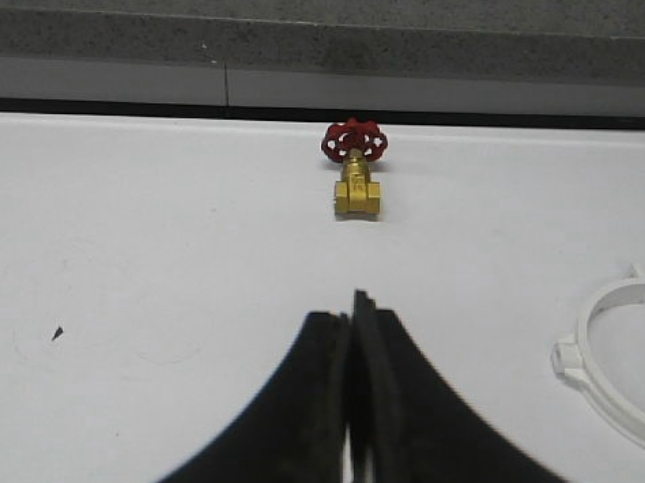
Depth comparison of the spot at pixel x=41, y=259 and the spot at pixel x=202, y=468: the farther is the spot at pixel x=41, y=259.
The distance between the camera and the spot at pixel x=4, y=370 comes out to 16 in.
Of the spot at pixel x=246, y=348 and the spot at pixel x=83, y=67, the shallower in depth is the spot at pixel x=246, y=348.
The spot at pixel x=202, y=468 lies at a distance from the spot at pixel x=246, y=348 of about 14 in.
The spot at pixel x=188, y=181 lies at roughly 21 in from the camera.
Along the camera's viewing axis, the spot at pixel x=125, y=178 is 21 in out.
